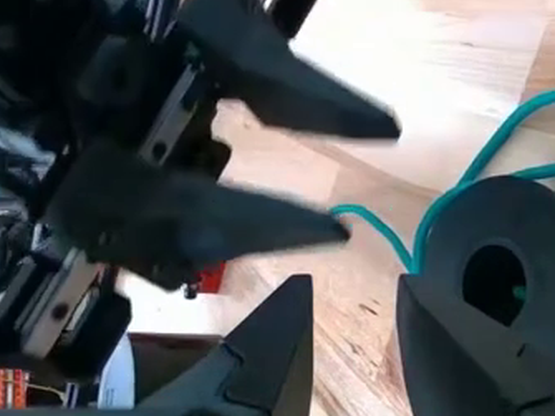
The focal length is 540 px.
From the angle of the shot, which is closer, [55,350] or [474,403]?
[474,403]

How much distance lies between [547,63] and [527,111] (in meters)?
0.02

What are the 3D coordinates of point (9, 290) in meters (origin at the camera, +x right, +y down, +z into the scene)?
(-0.080, 0.025, 0.164)

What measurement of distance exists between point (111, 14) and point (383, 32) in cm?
15.7

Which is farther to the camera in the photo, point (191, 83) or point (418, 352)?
point (191, 83)

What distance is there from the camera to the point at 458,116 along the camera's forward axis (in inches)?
8.99

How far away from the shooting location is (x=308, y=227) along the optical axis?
0.458 ft

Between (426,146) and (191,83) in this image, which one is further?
(426,146)

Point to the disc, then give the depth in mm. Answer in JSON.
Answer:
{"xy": [454, 249], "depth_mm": 175}

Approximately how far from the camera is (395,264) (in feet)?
0.83

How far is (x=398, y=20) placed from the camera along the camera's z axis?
0.905ft

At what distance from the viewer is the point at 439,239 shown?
0.597 feet

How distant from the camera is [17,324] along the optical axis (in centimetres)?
16.6

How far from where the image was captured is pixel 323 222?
0.455ft

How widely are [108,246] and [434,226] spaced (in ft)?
0.35

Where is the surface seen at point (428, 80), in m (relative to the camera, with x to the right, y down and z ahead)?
(0.072, -0.061, 0.248)

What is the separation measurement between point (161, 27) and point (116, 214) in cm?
60.4

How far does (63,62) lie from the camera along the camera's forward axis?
17.4 cm
